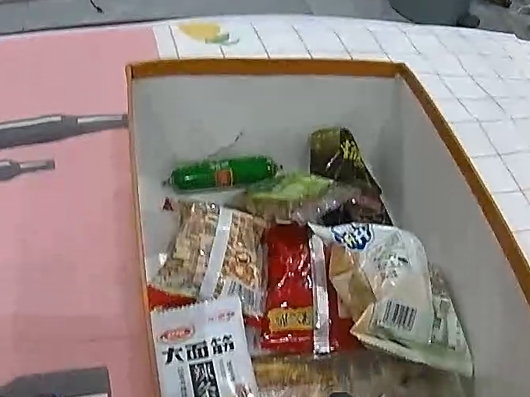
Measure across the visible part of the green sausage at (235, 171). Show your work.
True size: about 8.2 cm
Endpoints: (170, 178), (280, 167)
Size in the image = sqrt((280 - 170)^2 + (178 - 167)^2) = 111 px
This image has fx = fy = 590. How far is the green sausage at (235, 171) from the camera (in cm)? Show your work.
Depth = focal length * true size / size in the image = 590 * 8.2 / 111 = 43.6 cm
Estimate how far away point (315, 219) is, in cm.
38.7
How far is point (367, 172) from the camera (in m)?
0.408
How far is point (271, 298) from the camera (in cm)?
35.0
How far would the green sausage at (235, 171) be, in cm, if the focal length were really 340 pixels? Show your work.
Depth = focal length * true size / size in the image = 340 * 8.2 / 111 = 25.1 cm
